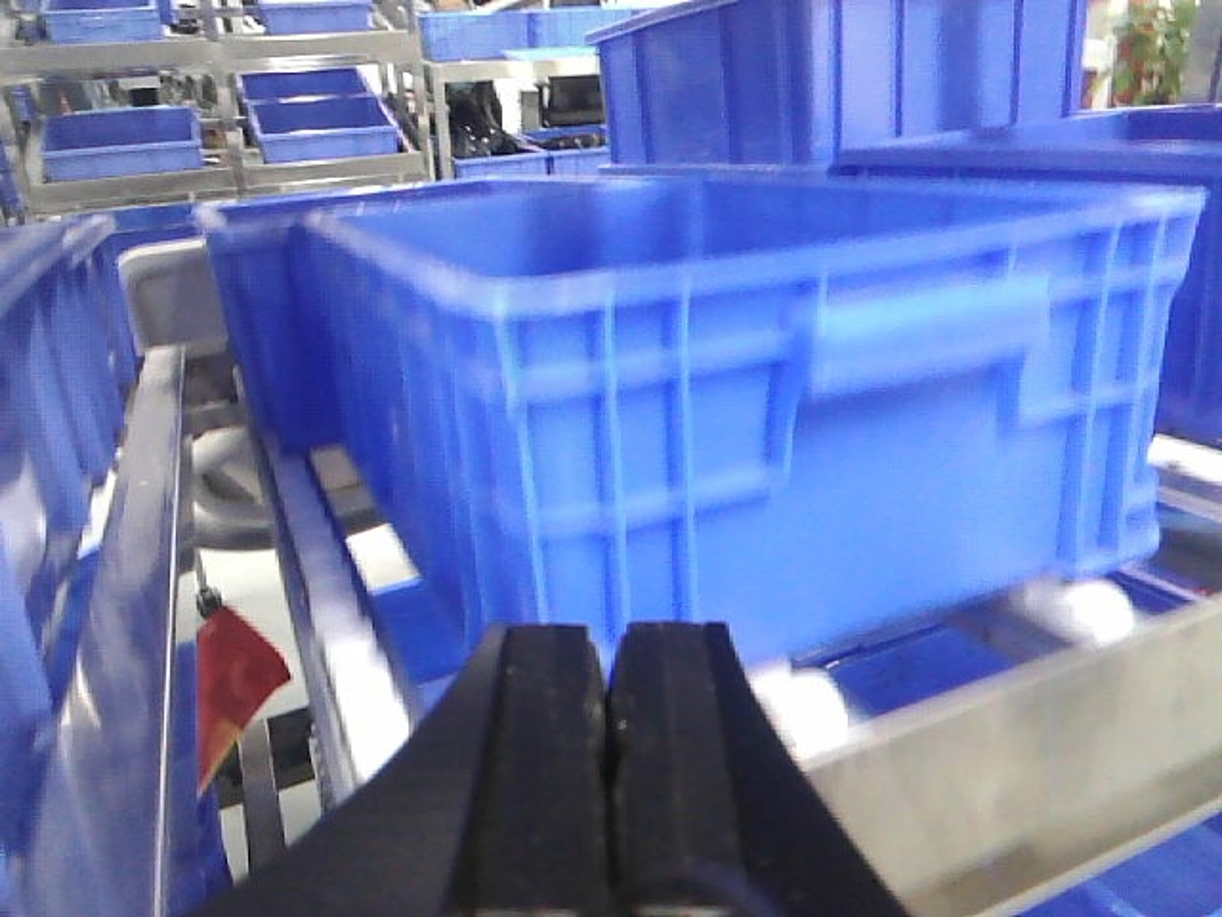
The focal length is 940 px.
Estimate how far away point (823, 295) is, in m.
0.309
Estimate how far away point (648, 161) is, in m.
1.138
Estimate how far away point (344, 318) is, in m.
0.547
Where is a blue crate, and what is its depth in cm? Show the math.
Position in the image: (711, 81)
Edge pixels: (604, 81), (1079, 81)
Apparent span = 1079 − 604 = 475 px
Physical span ≈ 53.2 cm
Depth = focal length × physical span ÷ apparent span = 940 × 53.2 ÷ 475 = 105.3 cm
